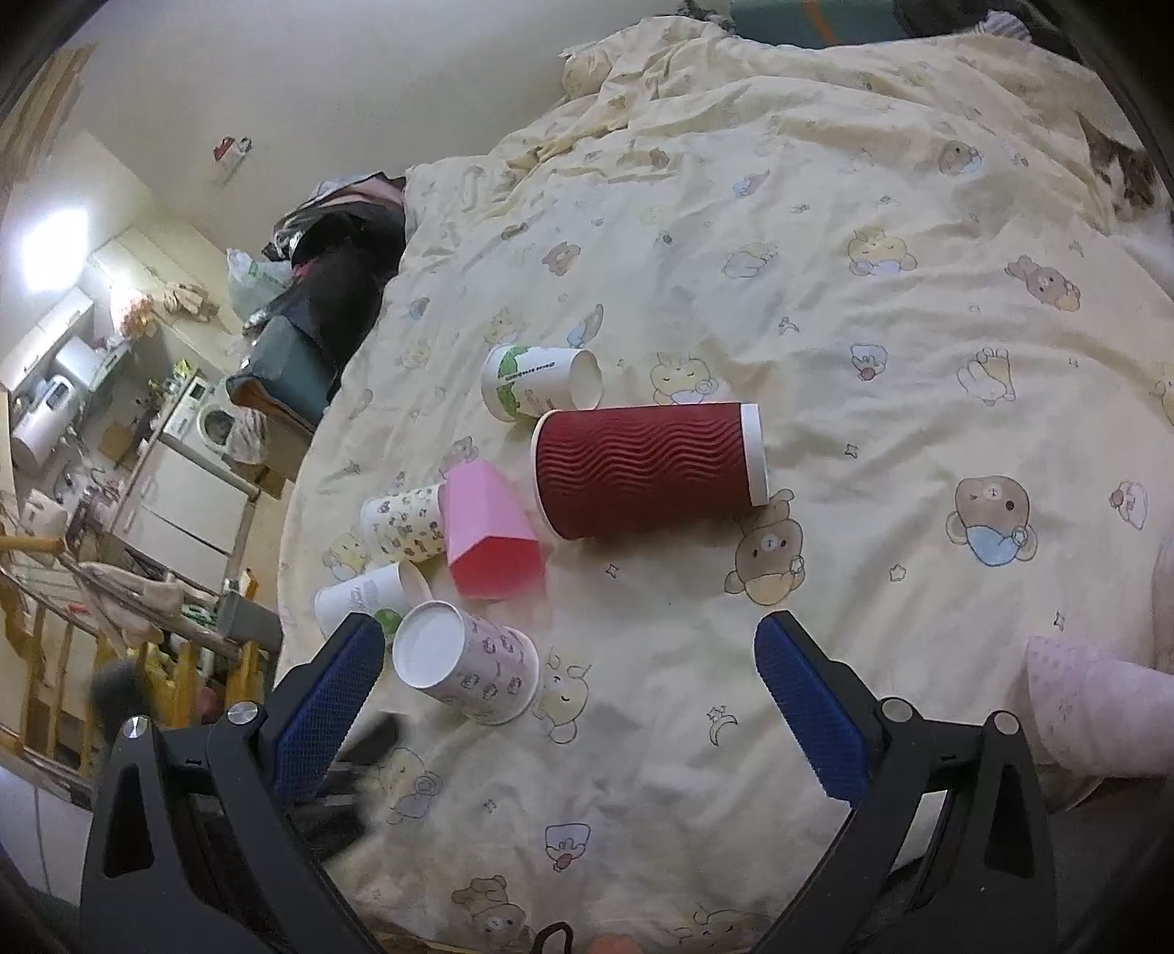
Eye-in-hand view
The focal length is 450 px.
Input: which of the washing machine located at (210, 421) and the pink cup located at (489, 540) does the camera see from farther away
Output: The washing machine sits farther back.
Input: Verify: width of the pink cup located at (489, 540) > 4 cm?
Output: yes
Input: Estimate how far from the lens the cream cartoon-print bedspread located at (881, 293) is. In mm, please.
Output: Depth: 250 mm.
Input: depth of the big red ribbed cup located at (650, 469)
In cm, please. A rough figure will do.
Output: Roughly 24 cm.
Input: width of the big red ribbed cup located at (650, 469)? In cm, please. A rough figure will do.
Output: I'd say 7 cm.
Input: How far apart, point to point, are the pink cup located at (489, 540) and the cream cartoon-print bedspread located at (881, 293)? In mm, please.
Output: That's roughly 331 mm.
